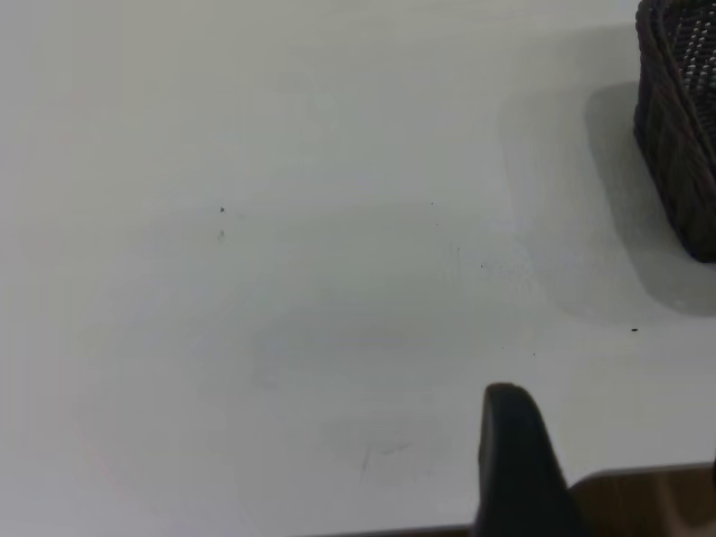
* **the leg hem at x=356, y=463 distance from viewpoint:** not in the image
